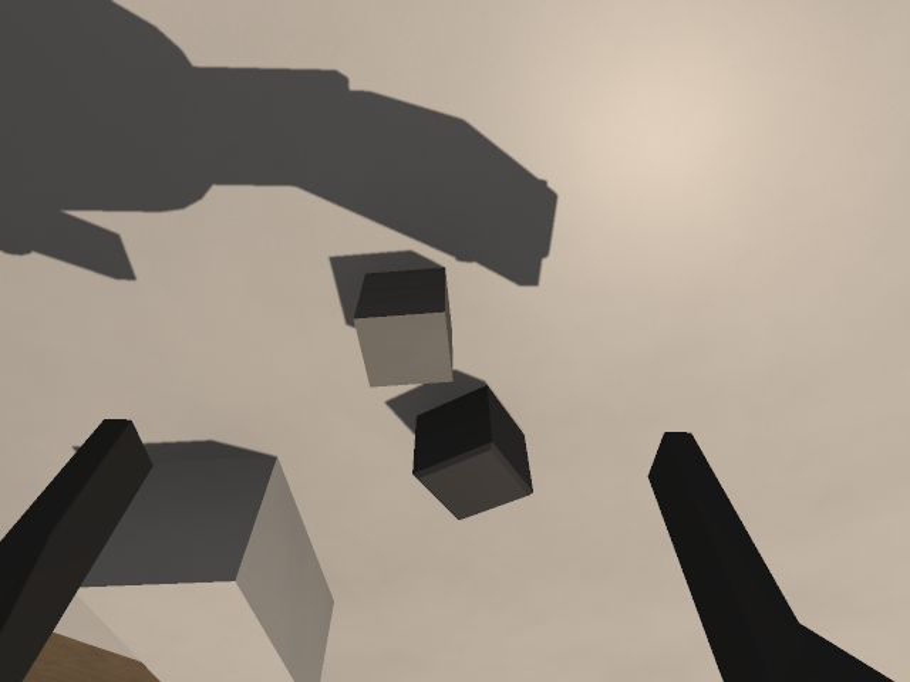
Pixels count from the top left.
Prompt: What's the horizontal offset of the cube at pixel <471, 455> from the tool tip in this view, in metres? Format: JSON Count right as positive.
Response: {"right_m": 0.015}

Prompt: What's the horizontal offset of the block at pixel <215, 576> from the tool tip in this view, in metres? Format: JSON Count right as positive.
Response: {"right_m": -0.056}

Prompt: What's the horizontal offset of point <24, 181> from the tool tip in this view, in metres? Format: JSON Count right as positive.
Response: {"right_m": -0.090}

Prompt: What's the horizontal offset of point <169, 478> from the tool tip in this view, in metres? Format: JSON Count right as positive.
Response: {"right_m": -0.085}

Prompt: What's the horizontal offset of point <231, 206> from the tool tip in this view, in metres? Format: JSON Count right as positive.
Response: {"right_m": -0.044}

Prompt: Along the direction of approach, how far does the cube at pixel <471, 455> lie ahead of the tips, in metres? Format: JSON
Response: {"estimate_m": 0.028}

